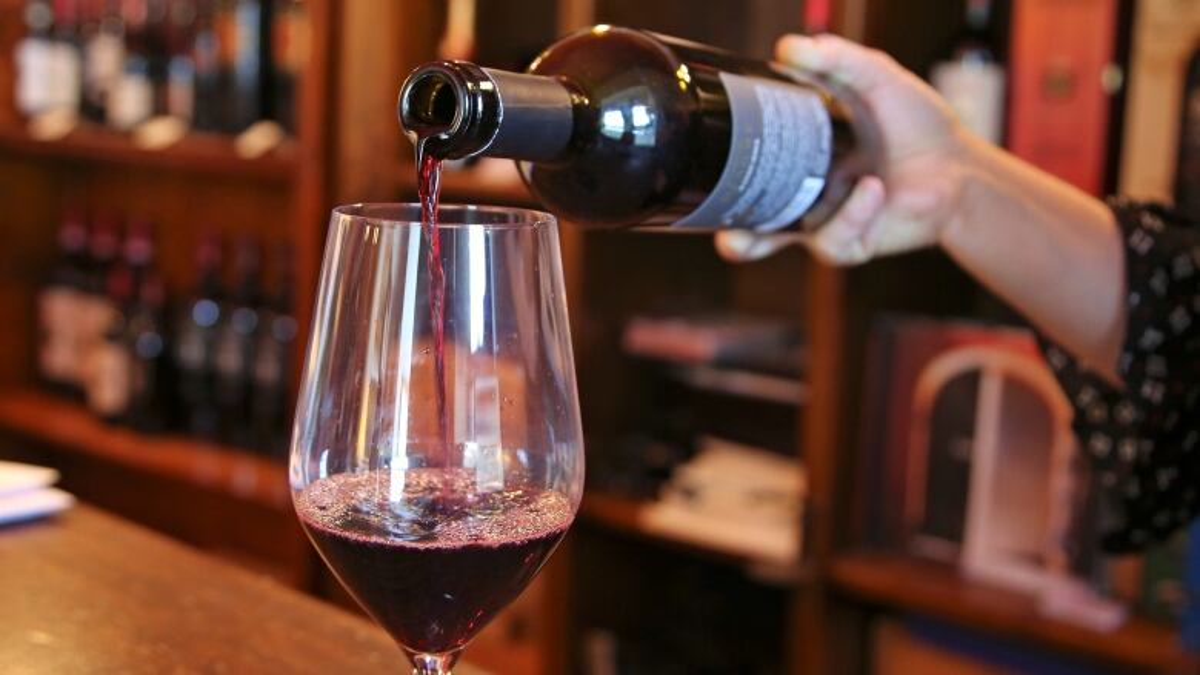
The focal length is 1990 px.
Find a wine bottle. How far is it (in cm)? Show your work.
Pixel: (653, 133)
Endpoints: (399, 105), (874, 160)
Span in the image = √((874 - 399)² + (160 - 105)²) = 478 px
Actual span ≈ 24.0 cm
Distance from the camera = focal length × actual span / span in the image = 1990 × 24.0 / 478 = 99.9 cm
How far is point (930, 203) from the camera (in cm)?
112.8
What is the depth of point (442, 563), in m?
0.830
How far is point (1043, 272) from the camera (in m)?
1.179
